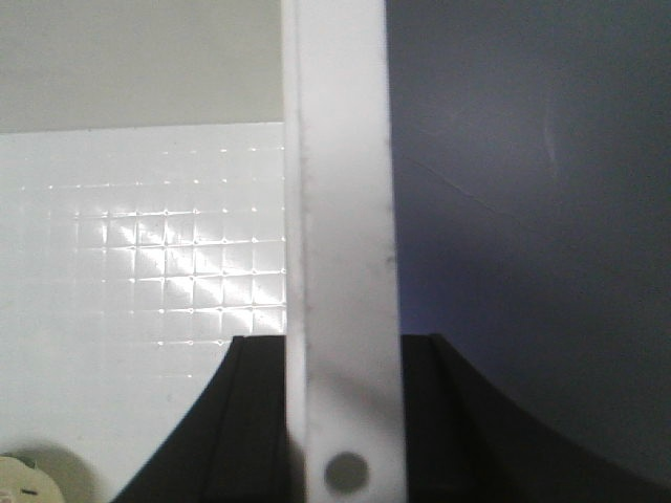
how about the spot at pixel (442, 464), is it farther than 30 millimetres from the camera yes
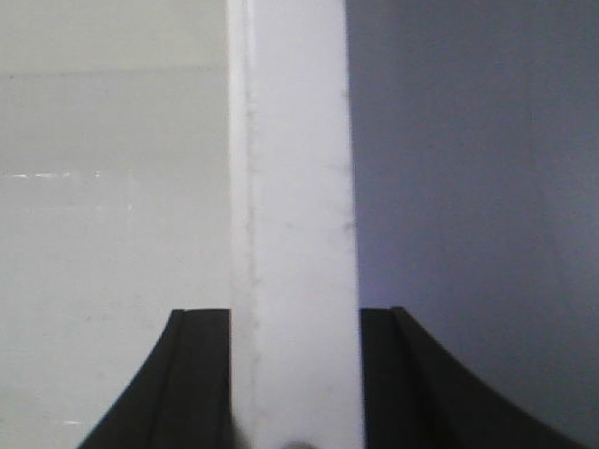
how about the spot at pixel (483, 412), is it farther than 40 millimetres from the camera yes
